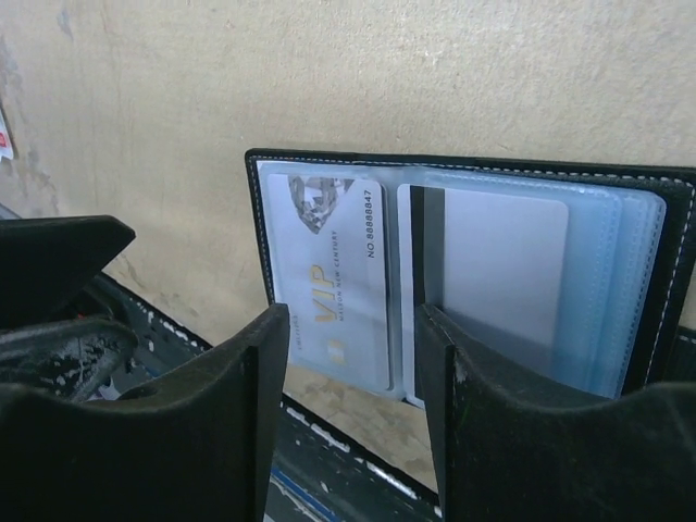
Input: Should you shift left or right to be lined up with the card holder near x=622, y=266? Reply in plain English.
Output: Looks like right.
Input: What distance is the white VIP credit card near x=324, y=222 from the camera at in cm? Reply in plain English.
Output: The depth is 16.2cm.
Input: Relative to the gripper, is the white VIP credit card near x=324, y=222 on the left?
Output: yes
